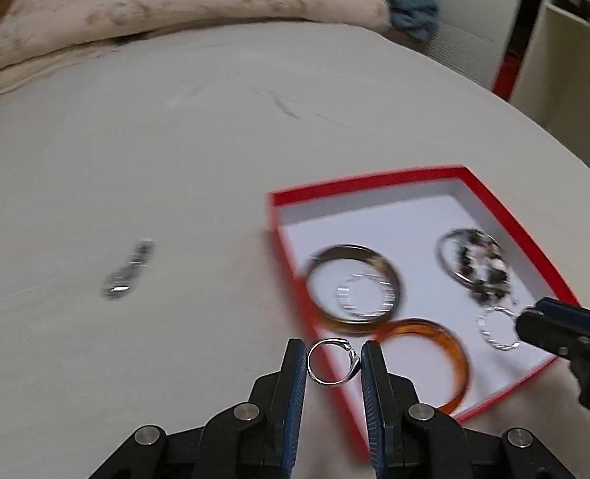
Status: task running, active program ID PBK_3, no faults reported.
Q: how much farther is the watch at column 127, row 270 compared to point column 559, row 337
A rough figure will do. Reply in plain English.
A: Approximately 14 centimeters.
Q: How far away does the rolled beige quilt at column 166, row 6 sit from the point where this was shot? A rough figure will do. Reply in plain English.
A: That's 83 centimeters.
Q: From the camera's point of view, how much farther is the blue cloth at column 407, row 3 than the white bed sheet at column 113, row 169? A rough figure will do. Reply in plain English.
A: Around 84 centimeters deeper.
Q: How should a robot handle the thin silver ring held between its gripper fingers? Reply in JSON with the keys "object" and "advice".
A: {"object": "thin silver ring", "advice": "Grip it gently but securely so it does not bend or slip, and lower it slowly before letting go."}
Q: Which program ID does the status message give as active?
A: The active program ID is PBK_3.
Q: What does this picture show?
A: A black gripper holds a small silver ring over a red-edged white box containing bracelets and other round jewelry, on a pale sheet-like surface.
